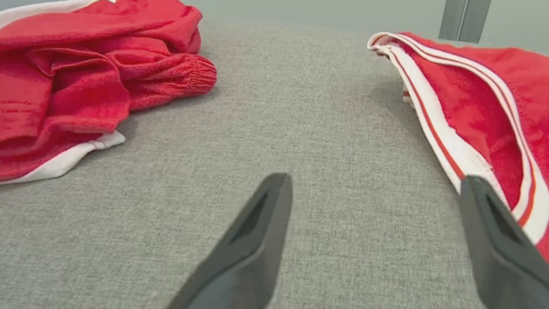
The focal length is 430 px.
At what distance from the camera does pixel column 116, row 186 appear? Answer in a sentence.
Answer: It's about 9.3 in away.
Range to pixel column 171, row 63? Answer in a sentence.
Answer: I'd estimate 11.0 in.
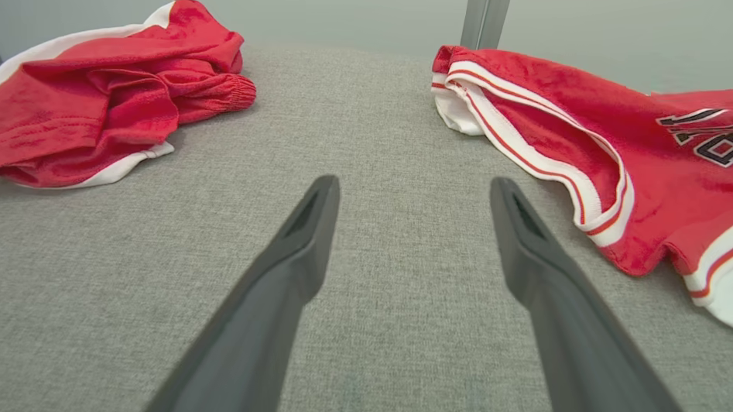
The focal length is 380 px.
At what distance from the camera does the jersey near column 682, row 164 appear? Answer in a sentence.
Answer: It's about 9.5 in away.
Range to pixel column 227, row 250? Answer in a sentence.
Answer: I'd estimate 7.9 in.
